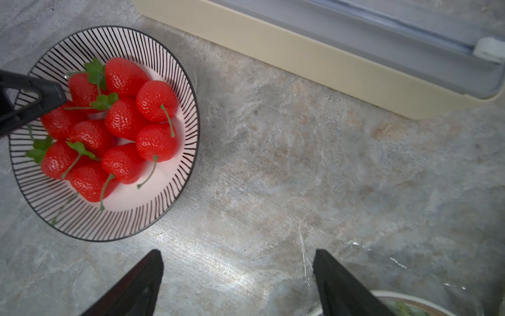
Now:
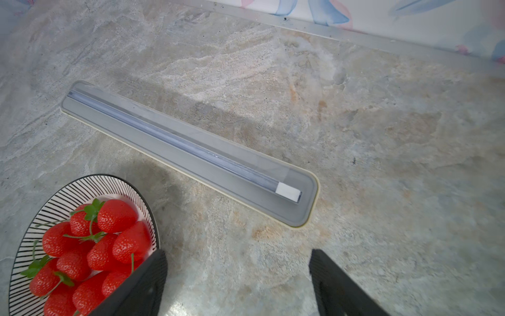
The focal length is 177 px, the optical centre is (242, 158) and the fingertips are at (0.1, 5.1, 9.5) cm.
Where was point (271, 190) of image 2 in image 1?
[463, 52]
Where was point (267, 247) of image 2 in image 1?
[389, 146]
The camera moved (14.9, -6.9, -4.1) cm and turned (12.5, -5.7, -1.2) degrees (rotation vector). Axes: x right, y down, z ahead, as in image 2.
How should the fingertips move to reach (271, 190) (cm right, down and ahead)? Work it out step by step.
Same point in image 1: (463, 52)
Lens distortion: small
With the camera's turn undone = (463, 52) rotated by (-12.5, 5.7, 1.2) degrees = (489, 94)
Parallax in x = 489 - 271 = 218 px
Pixels from centre = 489 - 242 = 247 px
Depth = (focal length * move right - pixels from centre * move ahead) / parallax = (177 * 14.9 - 247 * (-4.1)) / 218 = (2637.3 - (-1012.7)) / 218 = 3650 / 218 = 16.7 cm
Right of the camera ≈ 2.8 cm
Down from the camera ≈ 2.8 cm
From the fingertips = (right, down, depth) - fingertips = (2.8, 2.8, 16.7) - (0.1, 5.1, 9.5) = (2.7, -2.3, 7.2) cm
Between the fingers? no
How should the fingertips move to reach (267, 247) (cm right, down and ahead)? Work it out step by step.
Same point in image 1: (389, 146)
Lens distortion: small
With the camera's turn undone = (389, 146) rotated by (-12.5, 5.7, 1.2) degrees = (423, 189)
Parallax in x = 423 - 267 = 156 px
Pixels from centre = 423 - 242 = 181 px
Depth = (focal length * move right - pixels from centre * move ahead) / parallax = (177 * 14.9 - 181 * (-4.1)) / 156 = (2637.3 - (-742.1)) / 156 = 3379.4 / 156 = 21.7 cm
Right of the camera ≈ 3.1 cm
Down from the camera ≈ 10.2 cm
From the fingertips = (right, down, depth) - fingertips = (3.1, 10.2, 21.7) - (0.1, 5.1, 9.5) = (3.0, 5.1, 12.2) cm
Between the fingers? no
